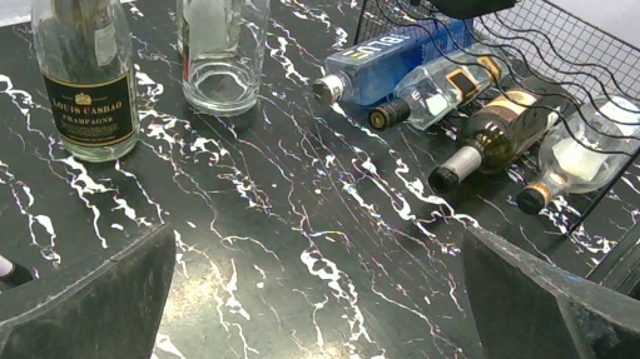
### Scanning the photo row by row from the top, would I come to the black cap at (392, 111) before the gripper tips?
Yes.

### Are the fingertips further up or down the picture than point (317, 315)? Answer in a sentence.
The fingertips are further up in the picture.

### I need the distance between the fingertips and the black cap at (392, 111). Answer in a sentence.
Right now, the black cap at (392, 111) is 42.8 centimeters from the gripper tips.

